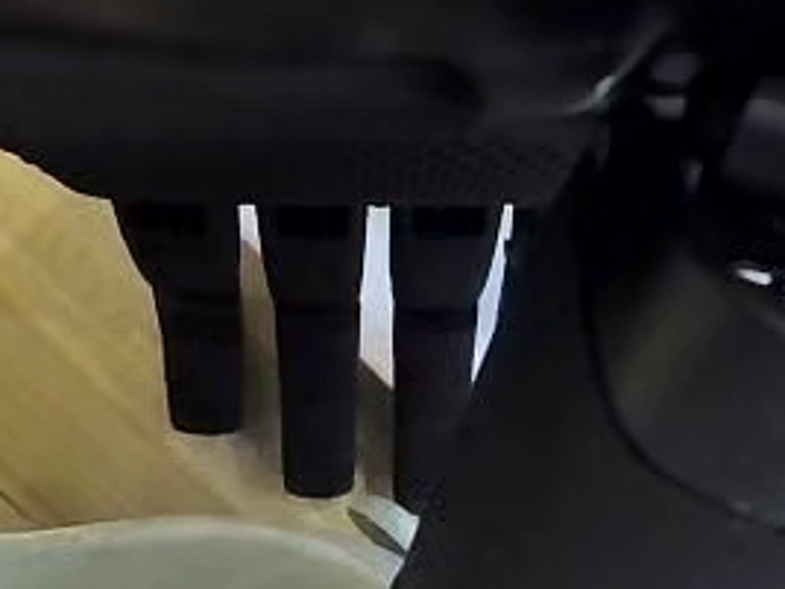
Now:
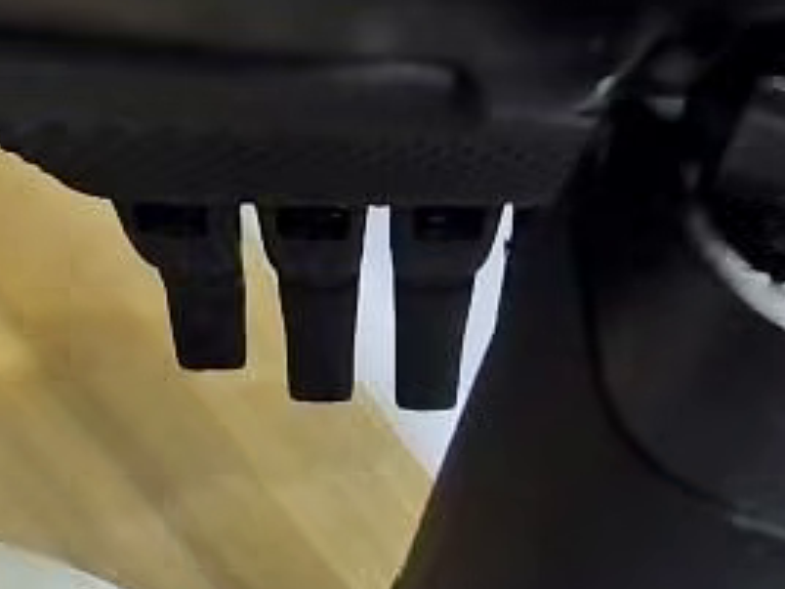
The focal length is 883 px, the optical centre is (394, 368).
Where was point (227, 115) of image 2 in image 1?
on the gripper
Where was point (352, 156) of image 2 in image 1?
on the gripper
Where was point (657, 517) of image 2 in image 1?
on the gripper
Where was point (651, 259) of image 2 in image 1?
on the gripper
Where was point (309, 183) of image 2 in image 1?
on the gripper
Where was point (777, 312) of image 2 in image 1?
moved
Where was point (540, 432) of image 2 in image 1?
on the gripper
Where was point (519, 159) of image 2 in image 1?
on the gripper
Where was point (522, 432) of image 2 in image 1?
on the gripper
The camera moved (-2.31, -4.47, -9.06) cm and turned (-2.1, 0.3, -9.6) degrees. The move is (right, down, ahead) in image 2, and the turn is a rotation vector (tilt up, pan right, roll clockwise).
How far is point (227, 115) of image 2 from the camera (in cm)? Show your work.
Match in image 1: it moves with the camera, so can't triangulate
Estimated depth ≈ 5.7 cm
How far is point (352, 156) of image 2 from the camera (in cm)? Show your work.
Match in image 1: it moves with the camera, so can't triangulate
Estimated depth ≈ 6.1 cm
